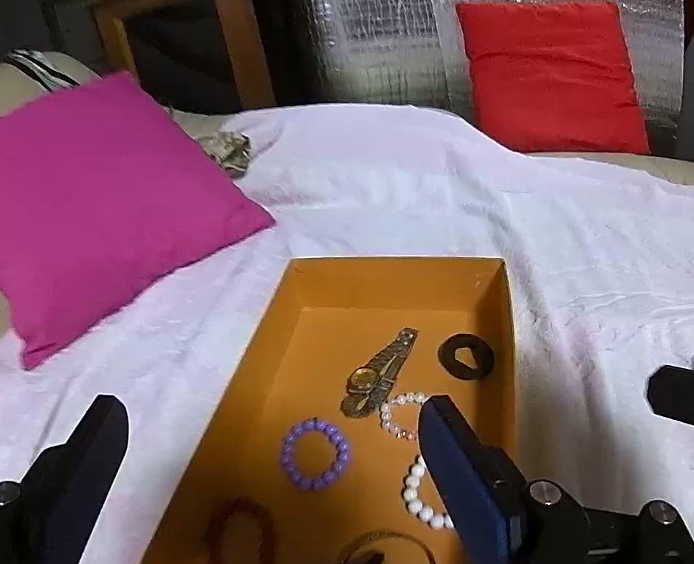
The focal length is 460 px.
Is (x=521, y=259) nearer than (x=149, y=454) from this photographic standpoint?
No

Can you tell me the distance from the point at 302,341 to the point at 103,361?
0.223m

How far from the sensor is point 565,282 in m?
0.440

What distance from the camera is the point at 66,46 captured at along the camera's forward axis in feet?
11.375

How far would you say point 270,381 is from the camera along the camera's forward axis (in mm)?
381

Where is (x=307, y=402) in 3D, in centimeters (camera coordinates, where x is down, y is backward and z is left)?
(9.9, -36.4, 3.1)

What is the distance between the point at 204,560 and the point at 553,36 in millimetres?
1098

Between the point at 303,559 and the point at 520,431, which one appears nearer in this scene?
the point at 303,559

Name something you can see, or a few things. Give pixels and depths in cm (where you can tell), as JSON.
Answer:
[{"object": "orange cardboard box", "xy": [495, 335], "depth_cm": 37.9}, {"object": "gold metal watch", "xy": [373, 373], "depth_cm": 36.4}, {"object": "flat black ring", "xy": [466, 357]}, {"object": "purple bead bracelet", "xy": [316, 453]}, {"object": "dark red bead bracelet", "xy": [240, 543]}, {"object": "white pearl bracelet", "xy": [413, 498]}]

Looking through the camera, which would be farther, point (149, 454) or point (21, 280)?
point (21, 280)

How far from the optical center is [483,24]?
0.897m

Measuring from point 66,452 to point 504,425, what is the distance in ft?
0.920

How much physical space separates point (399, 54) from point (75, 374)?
102.1cm

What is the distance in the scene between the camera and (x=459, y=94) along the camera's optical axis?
3.520ft

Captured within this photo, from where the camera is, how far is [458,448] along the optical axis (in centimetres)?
9.5

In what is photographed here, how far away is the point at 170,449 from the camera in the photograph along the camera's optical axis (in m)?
0.340

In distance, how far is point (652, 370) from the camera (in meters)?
0.330

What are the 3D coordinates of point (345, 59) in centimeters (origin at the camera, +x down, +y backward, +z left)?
(-57.5, -108.2, -1.3)
